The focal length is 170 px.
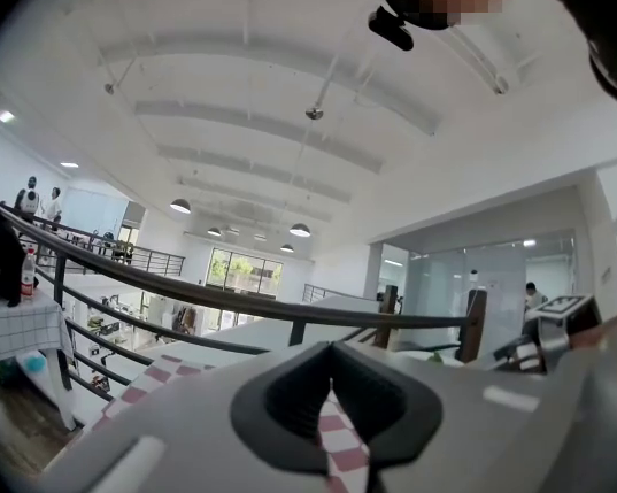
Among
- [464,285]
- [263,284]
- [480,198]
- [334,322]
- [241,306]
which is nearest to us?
[241,306]

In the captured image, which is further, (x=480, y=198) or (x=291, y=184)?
(x=291, y=184)

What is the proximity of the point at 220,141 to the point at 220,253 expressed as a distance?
3492mm

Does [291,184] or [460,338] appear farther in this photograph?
[291,184]

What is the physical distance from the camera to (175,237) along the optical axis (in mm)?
5353

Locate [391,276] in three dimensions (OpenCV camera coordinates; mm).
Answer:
(2244, 805, 4347)

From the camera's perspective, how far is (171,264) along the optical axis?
529.8 centimetres

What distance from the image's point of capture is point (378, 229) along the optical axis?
3190 mm

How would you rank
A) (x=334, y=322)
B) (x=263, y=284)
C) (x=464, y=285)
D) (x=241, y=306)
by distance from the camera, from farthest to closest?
(x=263, y=284)
(x=464, y=285)
(x=334, y=322)
(x=241, y=306)

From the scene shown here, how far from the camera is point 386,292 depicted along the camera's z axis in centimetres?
251.8

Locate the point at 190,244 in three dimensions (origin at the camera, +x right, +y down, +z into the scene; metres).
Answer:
(-4.133, -0.118, 5.519)

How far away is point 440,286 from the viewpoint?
3.434m

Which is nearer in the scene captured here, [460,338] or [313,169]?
[460,338]

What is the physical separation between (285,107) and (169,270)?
19.736 feet

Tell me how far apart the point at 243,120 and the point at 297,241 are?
13.110 ft

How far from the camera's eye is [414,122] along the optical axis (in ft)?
6.407

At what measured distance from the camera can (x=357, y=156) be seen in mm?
3267

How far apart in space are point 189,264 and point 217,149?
390.4 centimetres

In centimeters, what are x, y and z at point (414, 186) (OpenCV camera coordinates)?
(161.9, -95.3, 234.7)

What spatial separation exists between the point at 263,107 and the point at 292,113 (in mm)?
519

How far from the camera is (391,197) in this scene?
293.2 centimetres

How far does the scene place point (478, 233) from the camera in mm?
2148

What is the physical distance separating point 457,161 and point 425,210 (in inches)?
30.47
